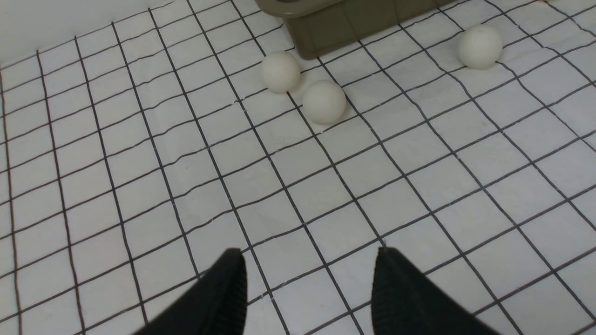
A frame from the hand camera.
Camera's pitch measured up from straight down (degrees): 32
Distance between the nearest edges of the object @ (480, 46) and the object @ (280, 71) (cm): 15.5
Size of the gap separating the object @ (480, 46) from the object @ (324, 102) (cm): 12.2
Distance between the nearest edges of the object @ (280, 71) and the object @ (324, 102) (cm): 3.2
